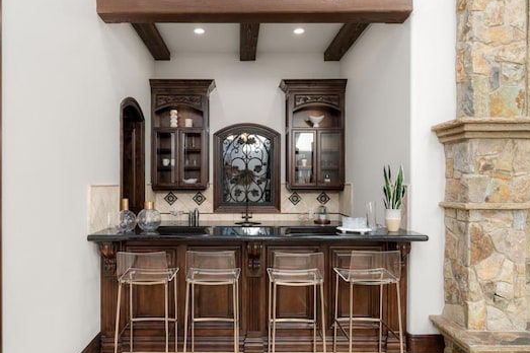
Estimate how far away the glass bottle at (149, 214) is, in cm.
333.6
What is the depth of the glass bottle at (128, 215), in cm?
330.1
